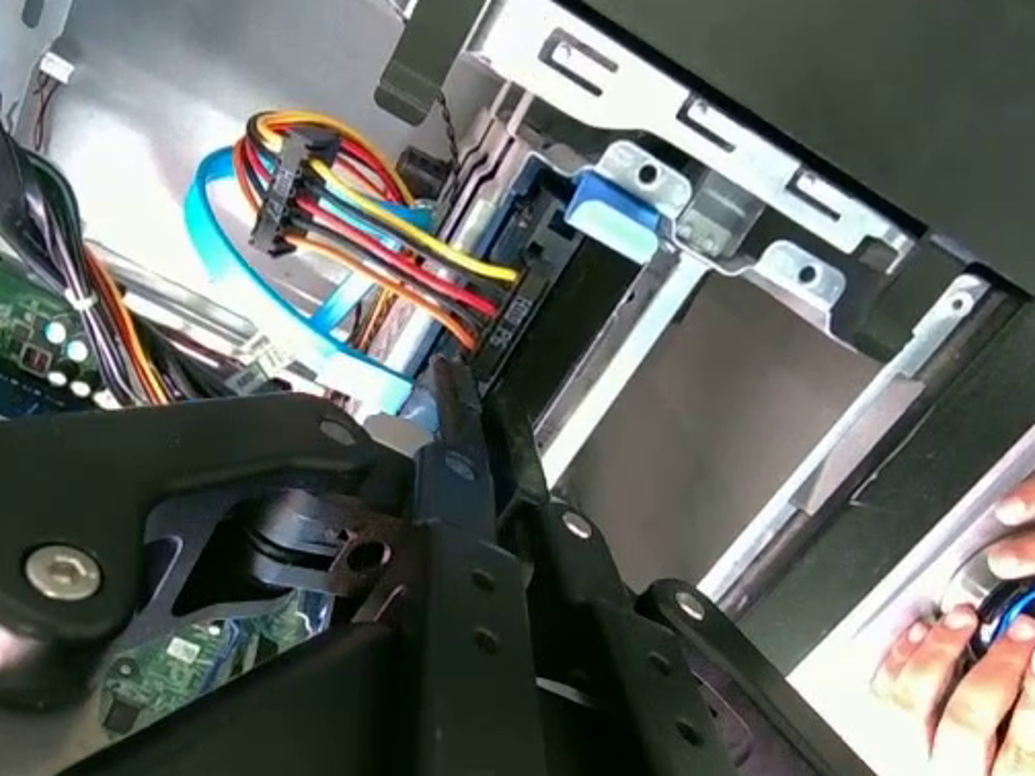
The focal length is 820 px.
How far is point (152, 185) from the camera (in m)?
0.295
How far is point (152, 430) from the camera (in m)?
0.093
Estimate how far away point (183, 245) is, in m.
0.304
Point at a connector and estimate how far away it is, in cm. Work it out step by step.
Pixel: (304, 146)
Edges: (266, 251), (318, 130)
Apparent size = sqrt((318 - 266)**2 + (251 - 130)**2) = 132 px
Real size ~ 2.4 cm
Distance from the camera = focal length * real size / apparent size = 820 * 2.4 / 132 = 14.9 cm
